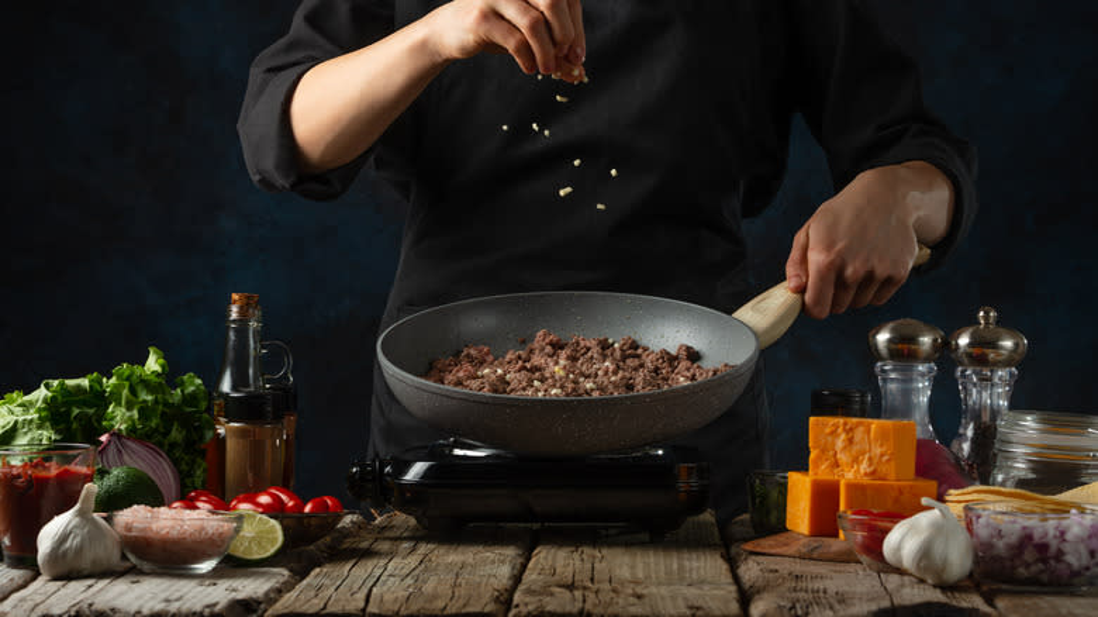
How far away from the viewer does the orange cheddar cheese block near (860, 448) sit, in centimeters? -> 123.7 cm
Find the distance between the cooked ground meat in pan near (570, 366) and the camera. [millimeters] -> 1301 mm
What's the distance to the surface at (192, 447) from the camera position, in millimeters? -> 1417 mm
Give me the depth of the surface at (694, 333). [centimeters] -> 134.9 cm
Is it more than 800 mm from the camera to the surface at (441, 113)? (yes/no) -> yes
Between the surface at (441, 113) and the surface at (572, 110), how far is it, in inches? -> 4.8 in
